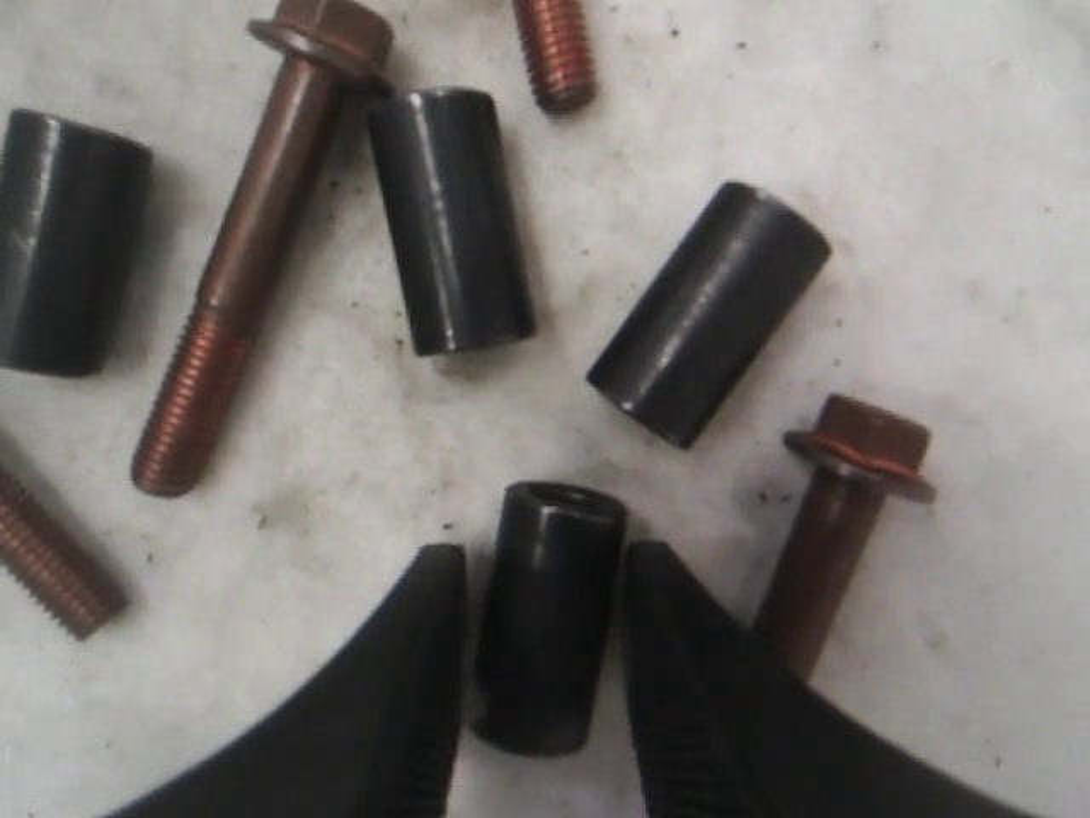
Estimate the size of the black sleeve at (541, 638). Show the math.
Physical span ≈ 3.6 cm
Edge pixels: (518, 754), (572, 485)
Span in pixels = √((572 − 518)² + (754 − 485)²) = 274 px
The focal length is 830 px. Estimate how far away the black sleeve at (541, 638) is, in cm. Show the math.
Depth = focal length × physical span ÷ span in pixels = 830 × 3.6 ÷ 274 = 10.9 cm
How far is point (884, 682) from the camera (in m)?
0.126
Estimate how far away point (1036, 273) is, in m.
0.122
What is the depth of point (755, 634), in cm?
12.1
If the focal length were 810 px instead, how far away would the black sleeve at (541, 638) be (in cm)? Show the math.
Depth = focal length × physical span ÷ span in pixels = 810 × 3.6 ÷ 274 = 10.6 cm
